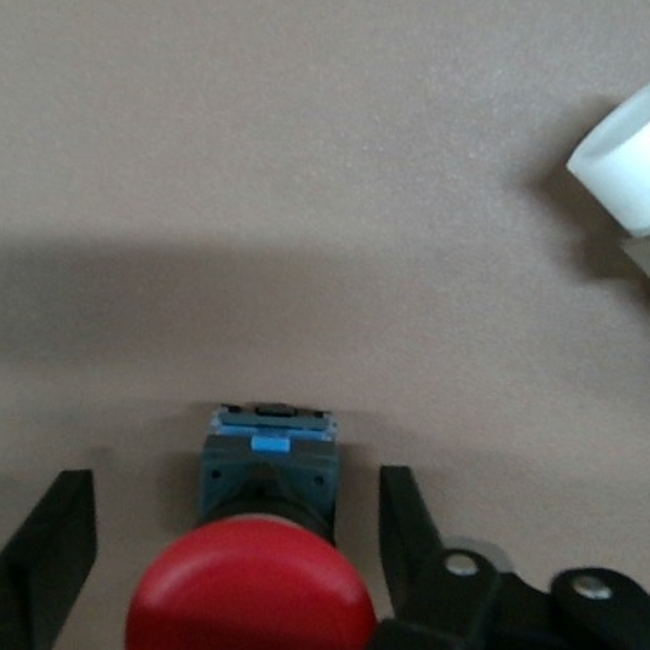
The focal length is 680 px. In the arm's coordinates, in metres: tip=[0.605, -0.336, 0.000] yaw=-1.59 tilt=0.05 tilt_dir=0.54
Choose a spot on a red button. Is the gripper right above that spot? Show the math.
Red button: at (249, 584)
Where the gripper would land: (241, 481)
Error right in the image ~ 0.008 m
Error up in the image ~ 0.015 m (measured in the arm's xy plane; from this camera angle, the point appears below the landing spot)
Image right, in the arm's axes = (cos(yaw), sin(yaw)) = (cos(-1.59), sin(-1.59)) = (-0.019, -1.000)
Image up, in the arm's axes = (-sin(yaw), cos(yaw)) = (1.000, -0.019)
Move = error right * image right + error up * image up = 0.008 * (-0.019, -1.000) + 0.015 * (1.000, -0.019) = (0.015, -0.008) m
Goal = tip + move = (0.605, -0.336) + (0.015, -0.008) = (0.620, -0.344) m
Distance to move = sqrt(0.015**2 + (-0.008)**2) = 0.017 m
Lined up (within 0.02 m)? 0.017 < 0.02, so yes
